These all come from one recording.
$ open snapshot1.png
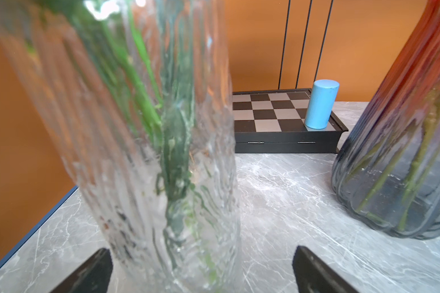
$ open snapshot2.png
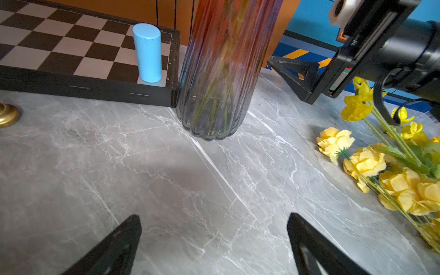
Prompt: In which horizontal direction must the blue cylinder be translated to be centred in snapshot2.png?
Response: right

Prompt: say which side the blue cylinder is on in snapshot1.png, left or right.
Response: right

